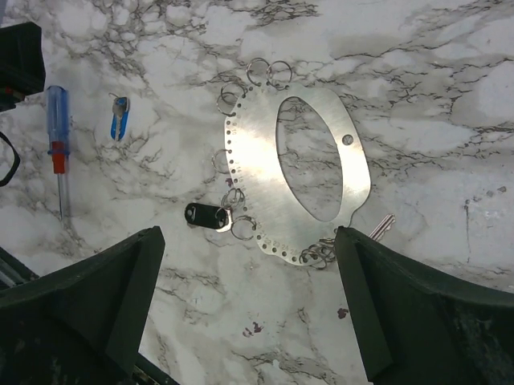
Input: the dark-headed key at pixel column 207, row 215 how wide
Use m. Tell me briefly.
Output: I'd estimate 0.022 meters.
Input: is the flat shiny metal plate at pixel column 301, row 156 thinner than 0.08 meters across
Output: Nope
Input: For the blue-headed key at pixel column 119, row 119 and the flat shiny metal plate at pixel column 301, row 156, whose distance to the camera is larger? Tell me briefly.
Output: the blue-headed key
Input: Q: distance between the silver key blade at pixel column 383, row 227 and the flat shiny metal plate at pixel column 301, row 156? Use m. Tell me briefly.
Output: That's roughly 0.089 meters.
